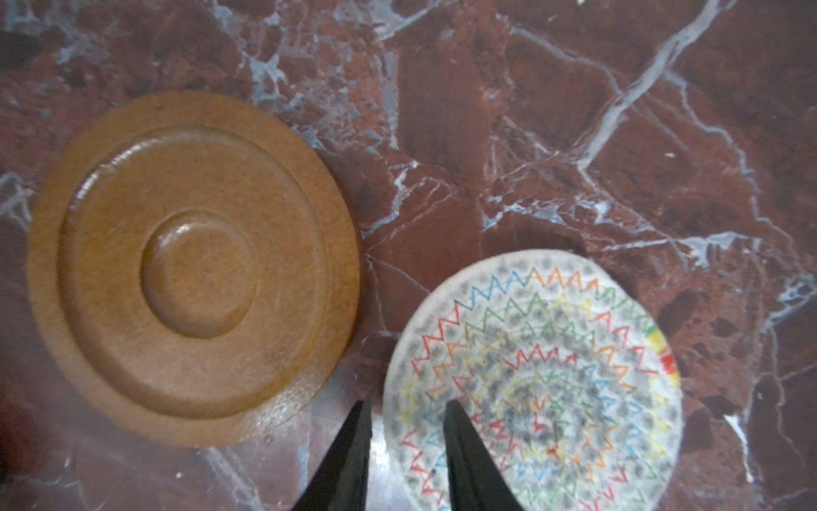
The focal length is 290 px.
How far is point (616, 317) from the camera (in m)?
0.099
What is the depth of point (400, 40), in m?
0.100
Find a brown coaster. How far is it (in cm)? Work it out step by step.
Pixel: (194, 263)
Edges: (99, 119), (287, 417)
Span in pixels = √((287 - 99)² + (417 - 119)²) = 352 px
Physical span ≈ 10.9 cm
Distance from the camera = focal length · physical span / span in pixels = 290 · 10.9 / 352 = 9.0 cm
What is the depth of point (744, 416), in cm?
10.8
